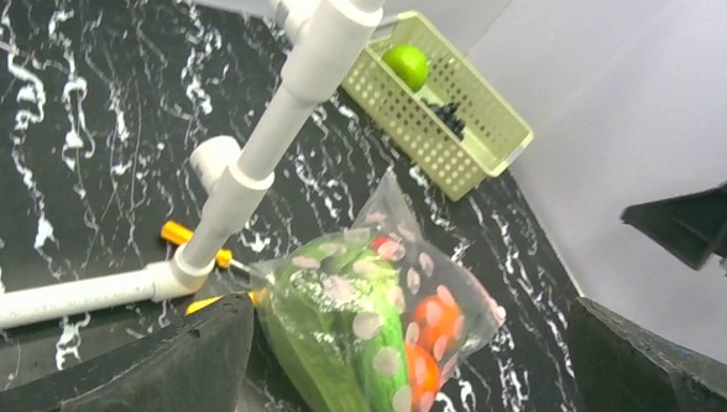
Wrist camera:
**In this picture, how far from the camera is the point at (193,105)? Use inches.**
25.7 in from the camera.

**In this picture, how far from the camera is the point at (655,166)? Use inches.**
31.6 in from the camera.

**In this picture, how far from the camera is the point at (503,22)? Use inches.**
40.7 in from the camera.

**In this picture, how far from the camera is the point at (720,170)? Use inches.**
28.8 in from the camera.

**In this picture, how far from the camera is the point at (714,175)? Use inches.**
29.0 in from the camera.

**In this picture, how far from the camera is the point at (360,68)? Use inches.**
31.3 in from the camera.

